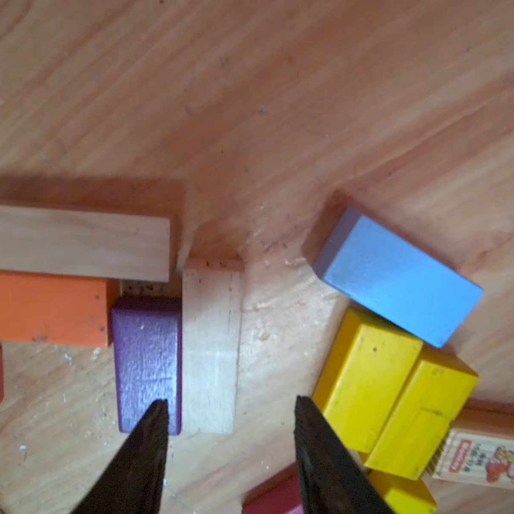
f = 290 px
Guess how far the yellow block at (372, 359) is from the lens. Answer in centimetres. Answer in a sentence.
The yellow block at (372, 359) lies at roughly 12.4 centimetres from the camera.
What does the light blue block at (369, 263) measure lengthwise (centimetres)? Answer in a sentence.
The physical length of the light blue block at (369, 263) comes to roughly 6.4 centimetres.
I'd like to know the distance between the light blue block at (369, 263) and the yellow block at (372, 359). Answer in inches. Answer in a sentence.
The 3D distance between the light blue block at (369, 263) and the yellow block at (372, 359) comes to 1.6 inches.
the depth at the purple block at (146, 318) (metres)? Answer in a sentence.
Measured from the camera, the purple block at (146, 318) is 0.120 metres away.
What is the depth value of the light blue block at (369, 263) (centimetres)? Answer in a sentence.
The distance from the camera to the light blue block at (369, 263) is 11.2 centimetres.
